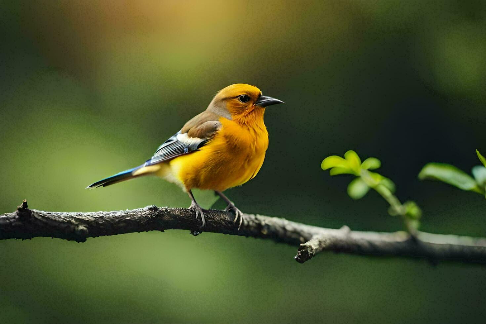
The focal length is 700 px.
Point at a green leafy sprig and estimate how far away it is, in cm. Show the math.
Position in the image: (373, 183)
Edge pixels: (331, 155), (418, 220)
Apparent span = √((418 − 331)² + (220 − 155)²) = 109 px
Physical span ≈ 6.3 cm
Distance from the camera = focal length × physical span ÷ apparent span = 700 × 6.3 ÷ 109 = 40.5 cm
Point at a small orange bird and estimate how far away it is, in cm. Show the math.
Position in the image: (212, 147)
Edge pixels: (87, 187), (282, 102)
Apparent span = √((282 − 87)² + (187 − 102)²) = 213 px
Physical span ≈ 14.3 cm
Distance from the camera = focal length × physical span ÷ apparent span = 700 × 14.3 ÷ 213 = 47.0 cm
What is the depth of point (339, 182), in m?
0.647
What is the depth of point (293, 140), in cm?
63.8
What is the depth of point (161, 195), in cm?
55.9
